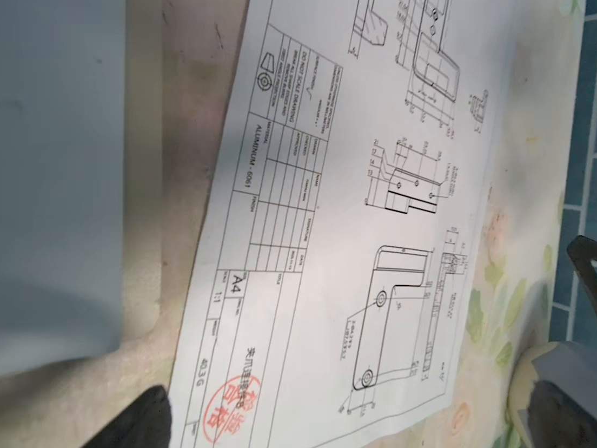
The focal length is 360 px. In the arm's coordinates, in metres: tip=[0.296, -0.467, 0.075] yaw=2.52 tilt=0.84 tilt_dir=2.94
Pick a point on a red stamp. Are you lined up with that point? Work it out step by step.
Red stamp: pixel (229, 401)
Spot straight below the gripper: (233, 317)
Error right in the image ~ -0.002 m
Error up in the image ~ -0.031 m
Image right, in the arm's axes = (cos(yaw), sin(yaw)) = (cos(2.52), sin(2.52)) = (-0.813, 0.582)
Image up, in the arm's axes = (-sin(yaw), cos(yaw)) = (-0.582, -0.813)
Move = error right * image right + error up * image up = -0.002 * (-0.813, 0.582) + (-0.031) * (-0.582, -0.813) = (0.020, 0.024) m
Target = tip + move = (0.296, -0.467) + (0.020, 0.024) = (0.316, -0.443) m
Distance to move = sqrt(0.020**2 + 0.024**2) = 0.031 m
Lined up (within 0.02 m)? 0.031 >= 0.02, so no
